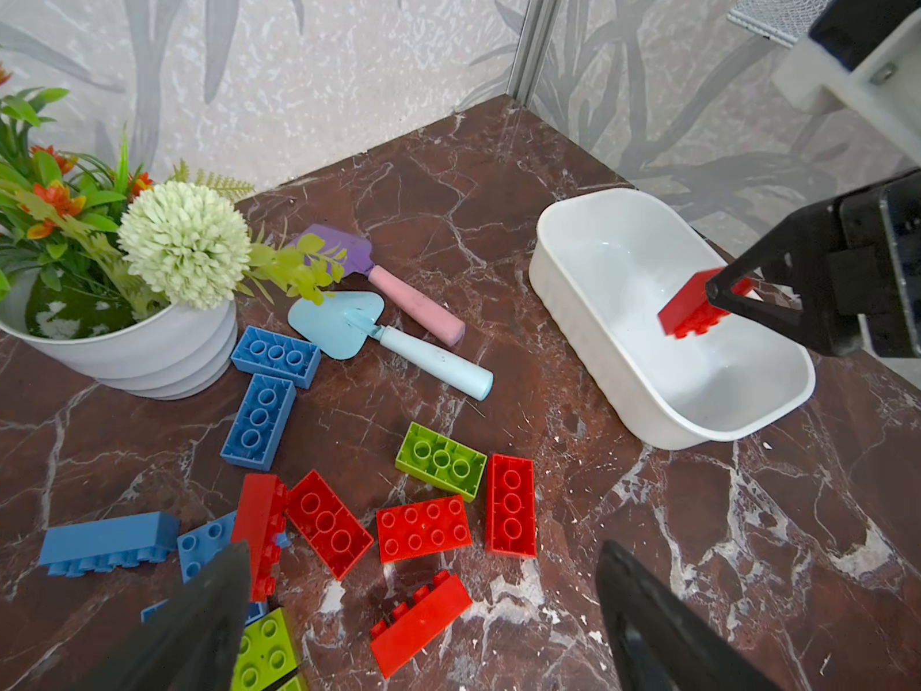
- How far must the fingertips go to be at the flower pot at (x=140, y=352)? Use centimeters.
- About 22.7 cm
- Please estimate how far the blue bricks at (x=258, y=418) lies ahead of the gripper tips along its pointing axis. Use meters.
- About 0.186 m
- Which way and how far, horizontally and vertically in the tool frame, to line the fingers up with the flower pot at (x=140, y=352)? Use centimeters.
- Left: 16.9 cm, down: 2.3 cm
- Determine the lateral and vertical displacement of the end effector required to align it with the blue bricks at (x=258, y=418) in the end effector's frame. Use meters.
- Left: 0.125 m, down: 0.097 m
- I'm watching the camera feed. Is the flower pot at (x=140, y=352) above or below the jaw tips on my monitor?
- Above
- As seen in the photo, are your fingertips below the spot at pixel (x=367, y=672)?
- No
